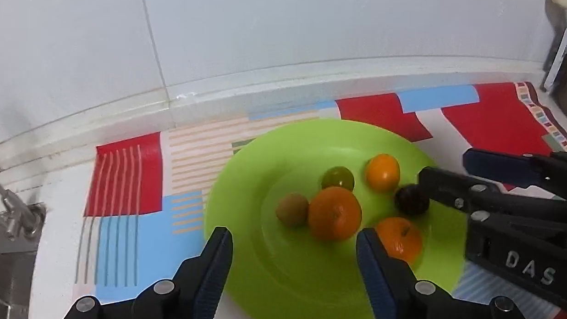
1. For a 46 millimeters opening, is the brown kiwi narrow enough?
yes
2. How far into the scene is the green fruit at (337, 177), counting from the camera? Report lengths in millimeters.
234
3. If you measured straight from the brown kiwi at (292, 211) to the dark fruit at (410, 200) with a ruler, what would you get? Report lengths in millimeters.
95
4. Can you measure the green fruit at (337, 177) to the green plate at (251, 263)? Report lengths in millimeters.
99
